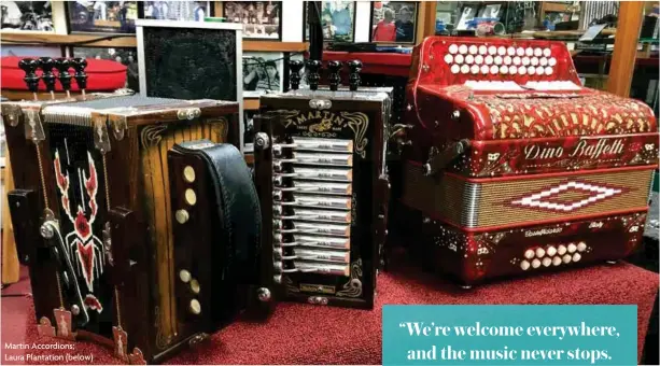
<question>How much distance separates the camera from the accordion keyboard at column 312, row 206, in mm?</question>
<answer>990 millimetres.</answer>
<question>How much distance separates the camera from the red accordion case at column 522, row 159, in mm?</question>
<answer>1031 millimetres.</answer>
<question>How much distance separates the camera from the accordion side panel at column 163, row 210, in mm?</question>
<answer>852 millimetres.</answer>
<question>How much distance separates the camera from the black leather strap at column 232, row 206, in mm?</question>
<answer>811 millimetres.</answer>
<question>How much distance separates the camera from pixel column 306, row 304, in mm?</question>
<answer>1039 millimetres.</answer>
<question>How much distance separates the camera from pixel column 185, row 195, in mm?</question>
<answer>827 millimetres.</answer>
